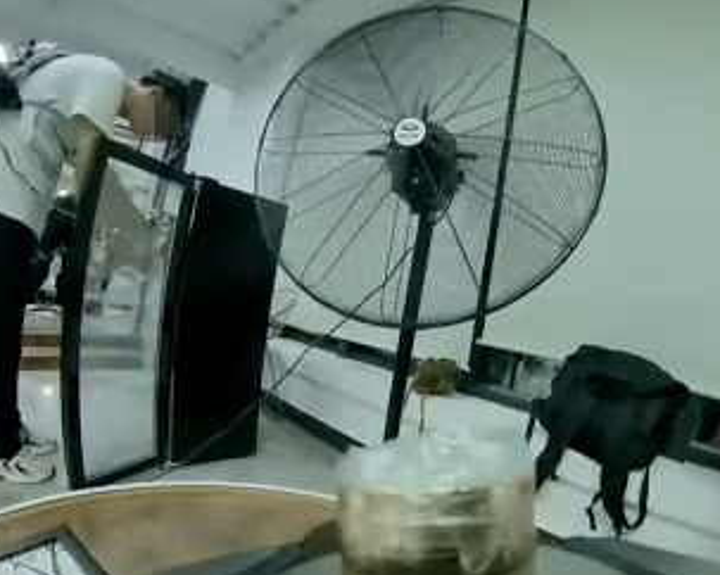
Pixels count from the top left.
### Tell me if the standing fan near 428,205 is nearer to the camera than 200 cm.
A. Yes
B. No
A

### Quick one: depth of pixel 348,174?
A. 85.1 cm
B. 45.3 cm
A

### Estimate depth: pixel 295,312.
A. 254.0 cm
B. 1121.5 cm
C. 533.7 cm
A

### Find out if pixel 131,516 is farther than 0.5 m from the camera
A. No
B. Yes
A

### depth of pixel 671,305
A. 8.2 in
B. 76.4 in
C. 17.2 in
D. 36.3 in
D

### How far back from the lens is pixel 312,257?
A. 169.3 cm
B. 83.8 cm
B

